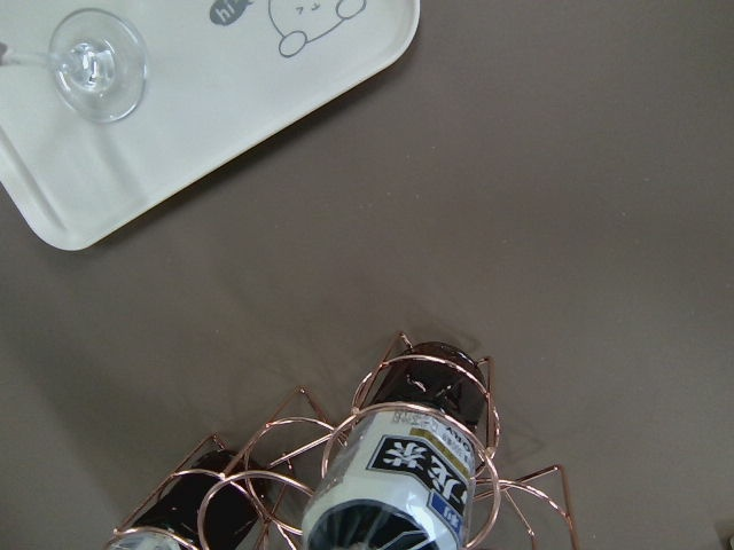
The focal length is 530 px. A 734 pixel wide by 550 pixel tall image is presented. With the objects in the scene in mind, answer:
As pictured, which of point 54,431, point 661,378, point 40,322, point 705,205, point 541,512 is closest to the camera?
point 705,205

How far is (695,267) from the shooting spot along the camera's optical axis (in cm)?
31.8

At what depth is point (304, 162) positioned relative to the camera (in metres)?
0.341

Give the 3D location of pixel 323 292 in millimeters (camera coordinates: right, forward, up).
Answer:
(-30, 363, -13)

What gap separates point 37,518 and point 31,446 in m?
0.076

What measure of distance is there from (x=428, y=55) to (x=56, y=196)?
0.903ft

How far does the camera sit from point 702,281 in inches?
12.57

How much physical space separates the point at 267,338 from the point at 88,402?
0.167 metres

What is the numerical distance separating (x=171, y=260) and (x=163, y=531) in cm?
17.4

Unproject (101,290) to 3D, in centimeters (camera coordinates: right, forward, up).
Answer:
(-19.8, 39.3, -1.3)

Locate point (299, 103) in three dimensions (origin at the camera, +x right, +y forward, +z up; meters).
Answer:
(-0.042, 0.328, 0.105)

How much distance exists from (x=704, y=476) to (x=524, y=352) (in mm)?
147

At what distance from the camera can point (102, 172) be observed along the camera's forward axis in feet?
1.199

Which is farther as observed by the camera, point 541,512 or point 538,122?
point 541,512

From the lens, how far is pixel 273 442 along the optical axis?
0.403m

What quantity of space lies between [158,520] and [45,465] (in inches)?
7.83

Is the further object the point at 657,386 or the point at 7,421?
the point at 7,421

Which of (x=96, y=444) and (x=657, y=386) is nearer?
(x=657, y=386)

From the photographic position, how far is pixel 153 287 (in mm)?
385

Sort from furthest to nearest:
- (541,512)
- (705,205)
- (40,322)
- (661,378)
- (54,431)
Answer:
(54,431) > (40,322) > (541,512) > (661,378) > (705,205)

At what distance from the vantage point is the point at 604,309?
334 millimetres

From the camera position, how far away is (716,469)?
34.9 centimetres

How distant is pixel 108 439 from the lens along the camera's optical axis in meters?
0.430
